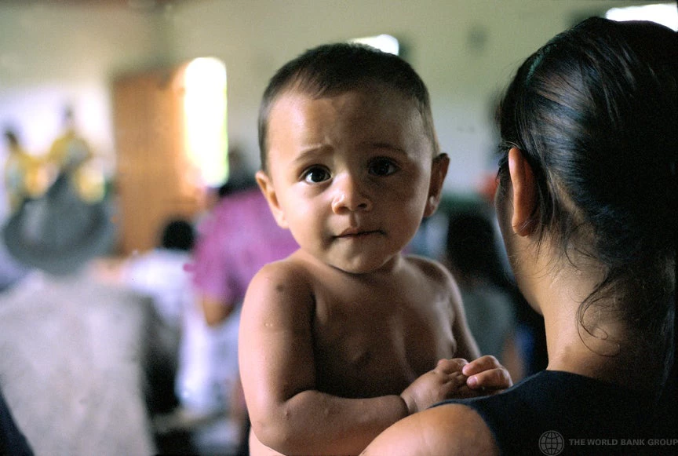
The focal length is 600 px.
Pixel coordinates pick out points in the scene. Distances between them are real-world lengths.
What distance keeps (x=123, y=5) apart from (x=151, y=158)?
15 centimetres

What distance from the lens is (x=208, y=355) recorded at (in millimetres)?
926

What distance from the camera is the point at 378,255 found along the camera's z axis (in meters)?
0.55

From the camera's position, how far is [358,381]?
55 centimetres

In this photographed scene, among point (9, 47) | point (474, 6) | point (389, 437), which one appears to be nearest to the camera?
point (389, 437)

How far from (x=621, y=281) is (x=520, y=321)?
0.47m

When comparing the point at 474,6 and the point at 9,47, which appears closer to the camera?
the point at 9,47

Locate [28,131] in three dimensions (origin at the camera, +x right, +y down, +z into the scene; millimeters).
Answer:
(-298, -93, 577)

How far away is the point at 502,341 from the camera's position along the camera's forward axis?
93 centimetres

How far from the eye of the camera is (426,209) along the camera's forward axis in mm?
613

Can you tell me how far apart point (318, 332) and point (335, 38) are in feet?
0.98

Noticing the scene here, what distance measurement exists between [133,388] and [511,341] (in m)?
0.55

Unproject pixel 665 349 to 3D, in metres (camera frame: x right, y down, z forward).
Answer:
(0.27, 0.10, 0.50)

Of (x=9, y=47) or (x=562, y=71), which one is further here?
(x=9, y=47)

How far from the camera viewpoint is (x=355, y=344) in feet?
1.81

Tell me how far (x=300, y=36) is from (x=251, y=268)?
1.08 feet

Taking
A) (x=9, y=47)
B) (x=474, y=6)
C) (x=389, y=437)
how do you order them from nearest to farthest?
(x=389, y=437) < (x=9, y=47) < (x=474, y=6)

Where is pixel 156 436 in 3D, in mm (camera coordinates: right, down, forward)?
(-207, 237, 684)

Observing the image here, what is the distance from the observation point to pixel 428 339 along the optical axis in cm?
59

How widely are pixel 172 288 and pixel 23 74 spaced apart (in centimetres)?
32

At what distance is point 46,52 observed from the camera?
579mm

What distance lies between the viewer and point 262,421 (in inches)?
20.4

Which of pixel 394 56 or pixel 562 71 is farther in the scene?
pixel 394 56
